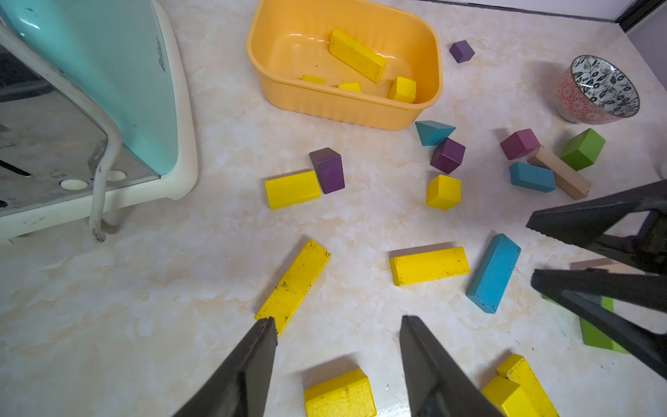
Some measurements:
If this photo were mirrored horizontally, would the yellow building block at (286, 299) appear to the right or left of the yellow cube at (443, 191)?
A. left
B. right
Answer: B.
If a tool sweeps the yellow building block at (286, 299) leftward in the camera image, does the yellow building block at (286, 299) get closer to the yellow cube at (443, 191)?
A. yes
B. no
Answer: B.
